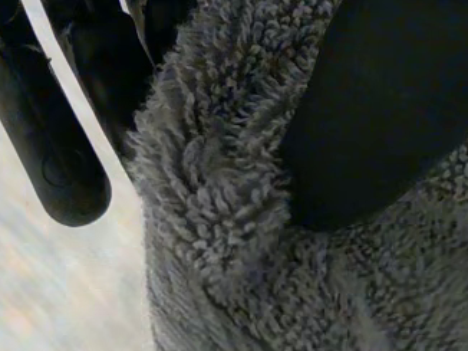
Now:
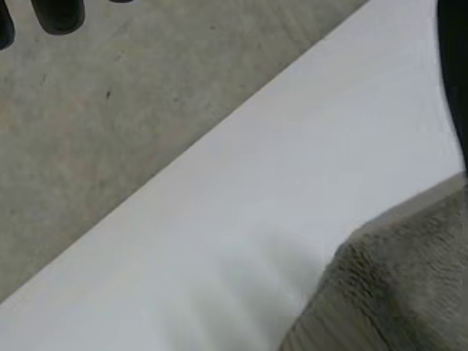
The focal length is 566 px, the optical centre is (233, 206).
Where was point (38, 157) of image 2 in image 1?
[59, 349]
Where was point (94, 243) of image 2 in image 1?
out of view
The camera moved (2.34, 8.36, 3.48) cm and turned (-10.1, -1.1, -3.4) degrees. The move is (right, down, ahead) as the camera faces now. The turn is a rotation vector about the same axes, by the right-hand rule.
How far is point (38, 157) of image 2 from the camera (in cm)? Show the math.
In image 1: (59, 349)
Lens distortion: small
Corrected for the turn = (59, 349) rotated by (10.1, 1.1, 3.4) degrees = (70, 236)
Parallax in y = 236 - 157 = 79 px
Pixels from centre = 236 - 206 = 30 px
Depth = (focal length * move down - pixels from centre * move ahead) / parallax = (566 * 8.36 - 30 * 3.48) / 79 = (4731.76 - 104.4) / 79 = 4627.36 / 79 = 58.6 cm
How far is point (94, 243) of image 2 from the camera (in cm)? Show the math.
In image 1: out of view, so can't triangulate
Depth by eye: about 57.5 cm
